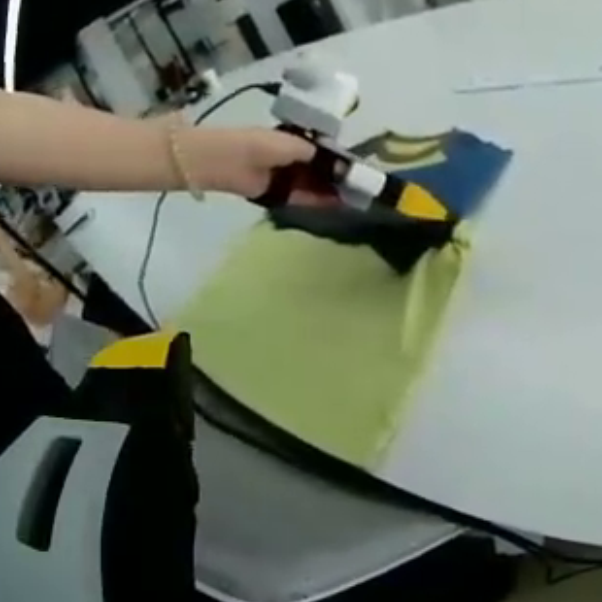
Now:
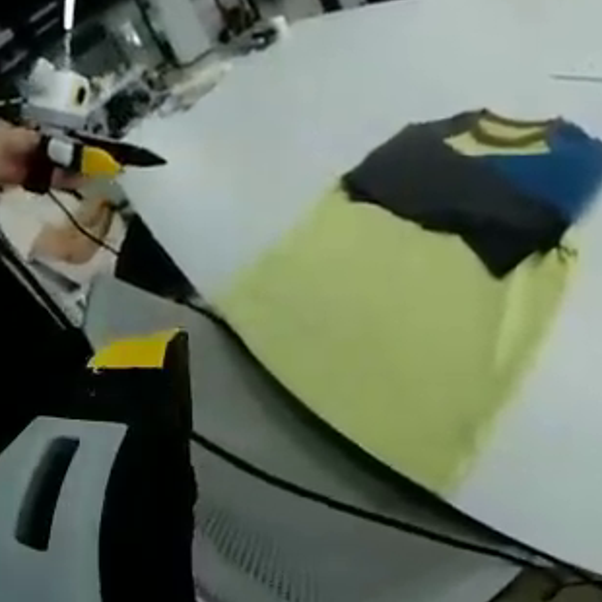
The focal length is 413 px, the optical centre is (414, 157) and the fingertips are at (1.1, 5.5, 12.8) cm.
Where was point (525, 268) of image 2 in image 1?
[423, 264]
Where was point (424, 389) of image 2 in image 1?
[344, 379]
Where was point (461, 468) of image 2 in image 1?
[381, 444]
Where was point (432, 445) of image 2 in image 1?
[354, 427]
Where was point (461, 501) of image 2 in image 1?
[384, 473]
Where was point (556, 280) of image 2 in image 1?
[451, 270]
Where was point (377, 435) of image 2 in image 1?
[308, 424]
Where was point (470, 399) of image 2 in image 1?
[385, 383]
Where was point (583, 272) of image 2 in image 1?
[477, 261]
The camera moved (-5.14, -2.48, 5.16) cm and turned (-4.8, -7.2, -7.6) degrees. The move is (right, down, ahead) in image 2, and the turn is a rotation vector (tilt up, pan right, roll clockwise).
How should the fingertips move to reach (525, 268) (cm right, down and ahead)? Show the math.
Same point in image 1: (423, 264)
Lens distortion: too large to triangulate
Depth ≈ 35.6 cm
Right of the camera ≈ 10.1 cm
Down from the camera ≈ 10.2 cm
From the fingertips = (right, down, depth) − fingertips = (10.1, 10.2, 35.6) − (1.1, 5.5, 12.8) = (9.0, 4.7, 22.8) cm
Between the fingers? no
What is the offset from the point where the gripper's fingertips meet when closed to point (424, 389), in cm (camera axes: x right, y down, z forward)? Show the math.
Same point in image 1: (344, 379)
Lens distortion: noticeable, but triangulation still works here
Without the rotation = (344, 379) rotated by (4.8, 7.2, 7.6) degrees = (373, 326)
Disparity in y = 326 − 389 = -63 px
Pixels from centre = 326 − 157 = 169 px
Depth = (focal length × move down − pixels from centre × move ahead) ÷ disparity = (413 × (-2.48) − 169 × 5.16) ÷ (-63) = (-1024.24 − 872.04) ÷ (-63) = -1896.28 ÷ (-63) = 30.1 cm
Right of the camera ≈ 0.8 cm
Down from the camera ≈ 19.2 cm
From the fingertips = (right, down, depth) − fingertips = (0.8, 19.2, 30.1) − (1.1, 5.5, 12.8) = (-0.3, 13.7, 17.3) cm
Between the fingers? no
